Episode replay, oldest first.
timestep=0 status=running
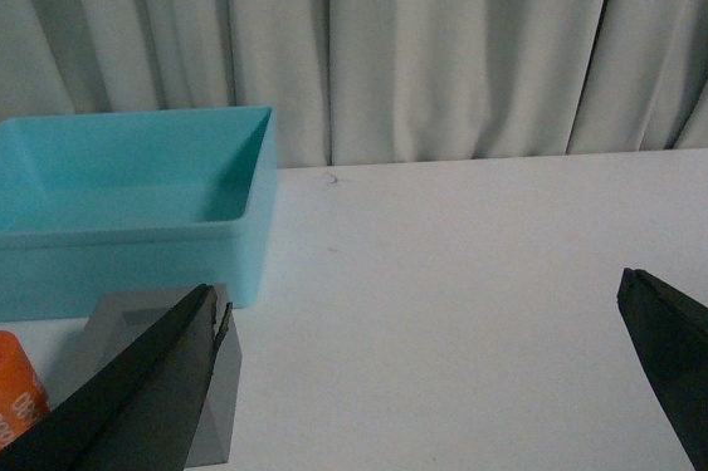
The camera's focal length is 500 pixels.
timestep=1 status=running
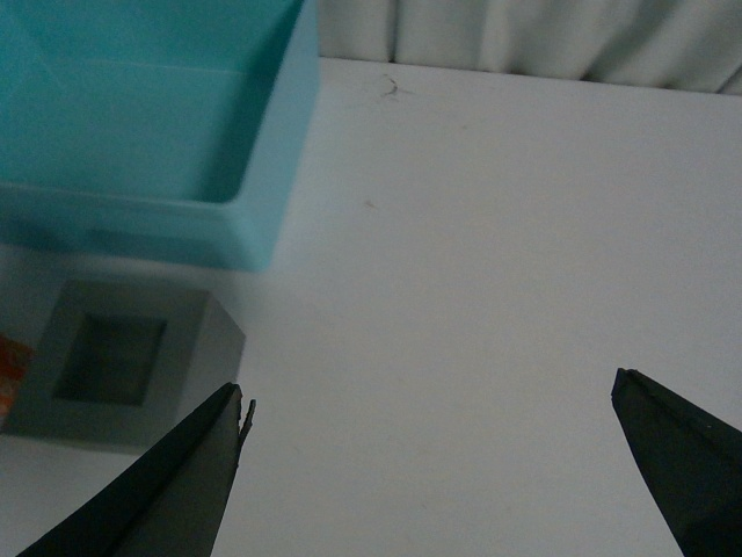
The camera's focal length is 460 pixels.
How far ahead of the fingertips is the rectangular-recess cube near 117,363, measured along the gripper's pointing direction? 13.3 centimeters forward.
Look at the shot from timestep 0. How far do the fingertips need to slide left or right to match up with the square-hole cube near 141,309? I'd say 16.1 centimeters to the left.
